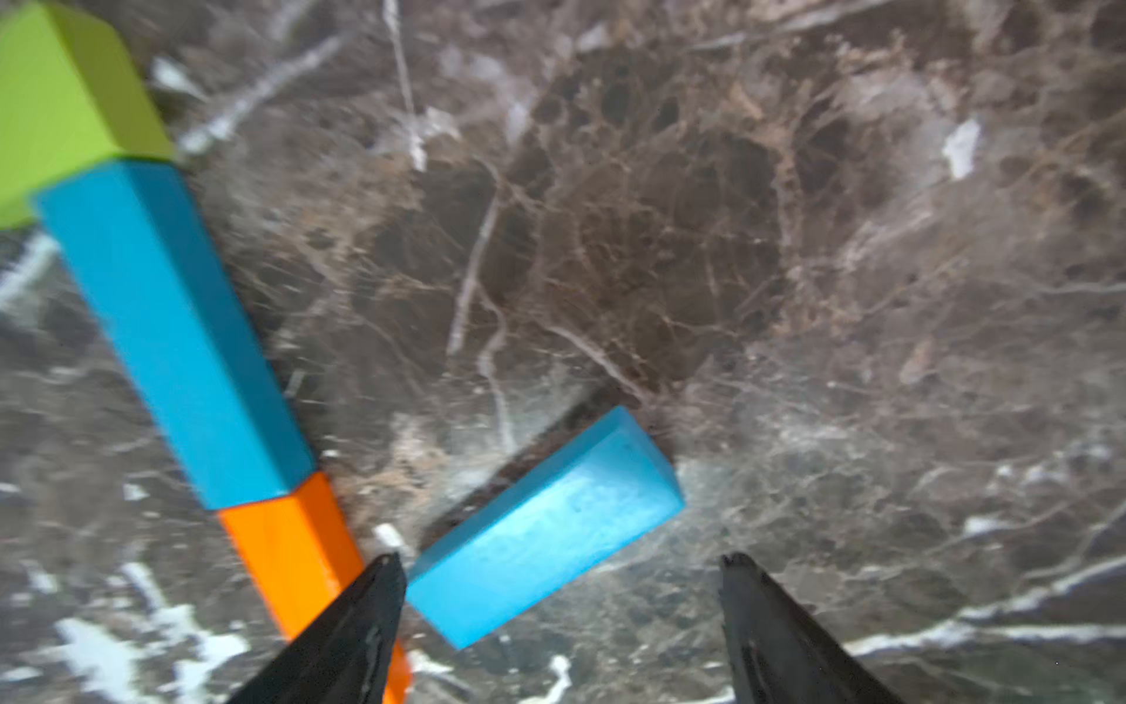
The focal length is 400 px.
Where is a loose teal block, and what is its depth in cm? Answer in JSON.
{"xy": [543, 524], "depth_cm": 11.1}
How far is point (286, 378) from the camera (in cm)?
12.4
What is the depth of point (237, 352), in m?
0.112
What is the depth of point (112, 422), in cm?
13.5
